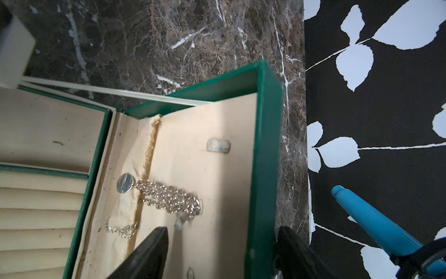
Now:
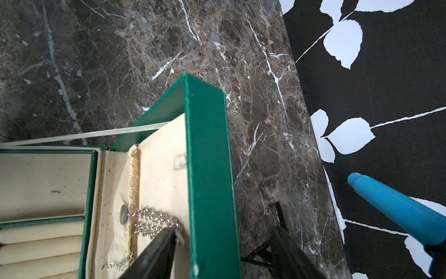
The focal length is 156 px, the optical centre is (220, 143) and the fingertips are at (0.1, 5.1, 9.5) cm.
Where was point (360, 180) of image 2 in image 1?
[344, 193]
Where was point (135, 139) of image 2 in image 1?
[156, 109]
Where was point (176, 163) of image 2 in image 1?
[214, 146]
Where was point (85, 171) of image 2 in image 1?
[93, 129]
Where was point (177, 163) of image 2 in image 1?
[215, 145]
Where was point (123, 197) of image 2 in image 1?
[134, 165]
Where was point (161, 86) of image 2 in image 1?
[179, 58]
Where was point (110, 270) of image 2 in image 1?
[111, 235]
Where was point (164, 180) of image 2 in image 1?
[190, 159]
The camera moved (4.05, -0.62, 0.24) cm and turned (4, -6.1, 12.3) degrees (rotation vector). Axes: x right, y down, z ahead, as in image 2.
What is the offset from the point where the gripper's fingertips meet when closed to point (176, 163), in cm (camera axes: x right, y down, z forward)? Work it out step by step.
Match in image 1: (214, 146)
Lens distortion: small
Corrected for the turn = (214, 146) rotated by (-4, 6.1, -12.3) degrees = (232, 156)
Shift in x = 232 - 176 = 56 px
Pixels from centre = 232 - 220 = 12 px
Depth = (focal length * move right - pixels from centre * move ahead) / shift = (156 * 4.05 - 12 * 0.24) / 56 = (631.8 - 2.88) / 56 = 628.92 / 56 = 11.2 cm
Right of the camera = (x - centre x) * depth / focal length = (176 - 220) * 11.2 / 156 = -3.2 cm
Down from the camera = (y - centre y) * depth / focal length = (163 - 143) * 11.2 / 156 = 1.4 cm
From the fingertips = (right, down, depth) - fingertips = (-3.2, 1.4, 11.2) - (0.1, 5.1, 9.5) = (-3.3, -3.7, 1.7) cm
If I closed now, would that point be between the fingertips? no
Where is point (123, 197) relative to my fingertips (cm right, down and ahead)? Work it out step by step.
Match in image 1: (134, 165)
Lens distortion: small
Corrected for the turn = (134, 165) rotated by (-4, 6.1, -12.3) degrees = (161, 190)
Shift in x = 161 - 123 = 38 px
Pixels from centre = 161 - 220 = -59 px
Depth = (focal length * move right - pixels from centre * move ahead) / shift = (156 * 4.05 - (-59) * 0.24) / 38 = (631.8 - (-14.16)) / 38 = 645.96 / 38 = 17.0 cm
Right of the camera ≈ -10.6 cm
Down from the camera ≈ 5.5 cm
From the fingertips = (right, down, depth) - fingertips = (-10.6, 5.5, 17.0) - (0.1, 5.1, 9.5) = (-10.7, 0.4, 7.5) cm
If I closed now, would that point be between the fingertips? no
